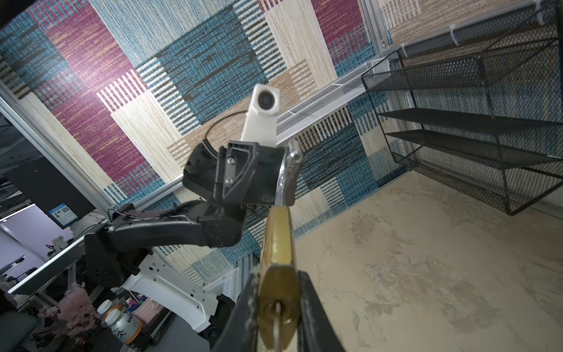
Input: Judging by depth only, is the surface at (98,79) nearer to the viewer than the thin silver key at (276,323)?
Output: No
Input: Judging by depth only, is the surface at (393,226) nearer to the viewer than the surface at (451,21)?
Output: No
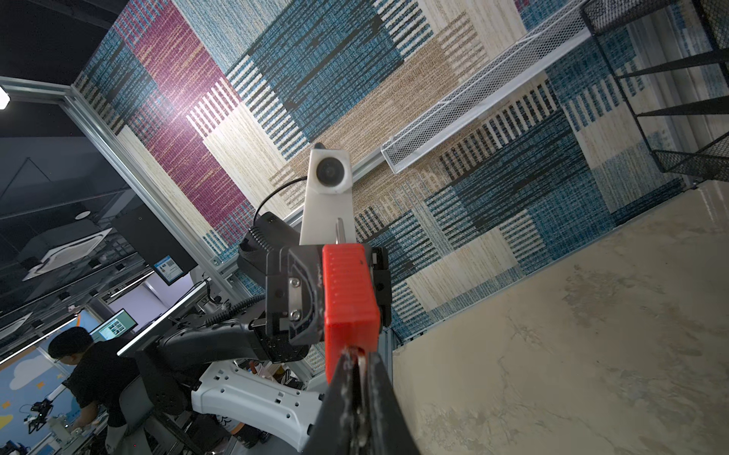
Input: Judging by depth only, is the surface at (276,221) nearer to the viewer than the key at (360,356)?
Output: No
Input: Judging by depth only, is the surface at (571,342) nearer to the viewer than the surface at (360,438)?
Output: No
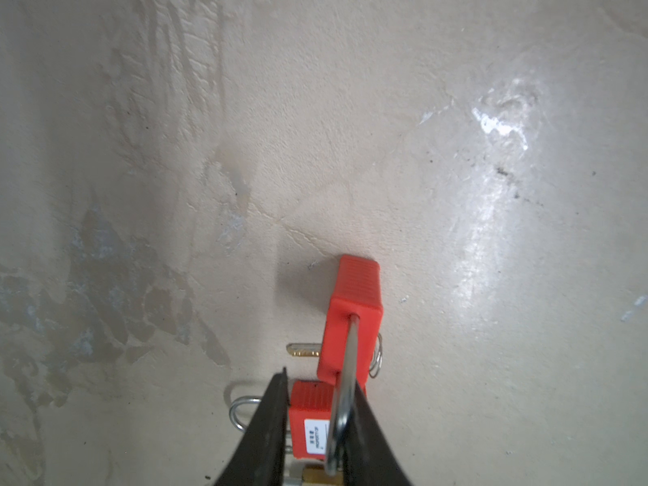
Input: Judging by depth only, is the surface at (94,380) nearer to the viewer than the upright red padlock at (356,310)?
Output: No
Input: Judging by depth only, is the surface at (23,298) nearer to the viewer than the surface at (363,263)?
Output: No
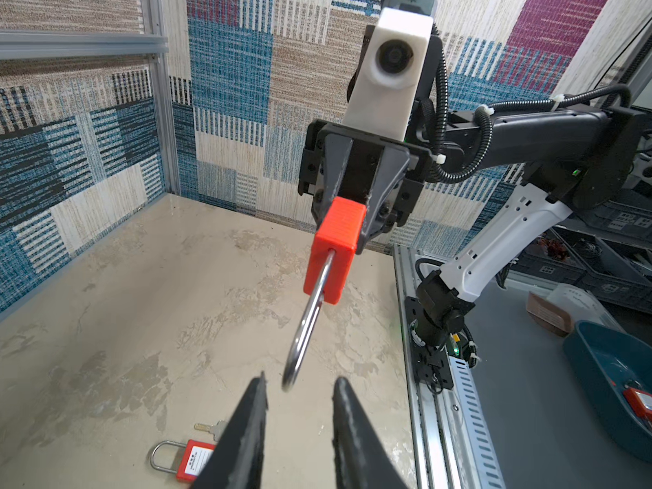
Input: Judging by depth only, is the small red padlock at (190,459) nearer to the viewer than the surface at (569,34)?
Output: Yes
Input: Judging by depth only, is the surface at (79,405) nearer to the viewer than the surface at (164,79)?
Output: Yes
